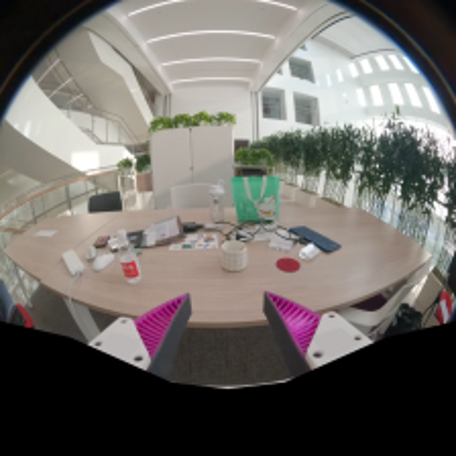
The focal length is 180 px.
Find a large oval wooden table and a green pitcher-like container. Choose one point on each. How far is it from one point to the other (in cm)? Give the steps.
Large oval wooden table: pixel (204, 281), depth ≈ 52.4 cm
Green pitcher-like container: pixel (253, 196), depth ≈ 91.2 cm
Difference in the image plane ≈ 38.4 cm
Depth difference = 91.2 - 52.4 = 38.8 cm
Total distance = √(difference in the image plane² + depth difference²) = √(38.4² + 38.8²) = 54.6 cm
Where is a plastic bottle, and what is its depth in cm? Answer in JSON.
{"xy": [129, 267], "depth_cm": 47.1}
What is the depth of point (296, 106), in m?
5.94
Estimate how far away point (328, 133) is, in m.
2.42
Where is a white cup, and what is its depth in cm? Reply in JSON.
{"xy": [235, 255], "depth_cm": 55.4}
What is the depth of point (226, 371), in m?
0.91
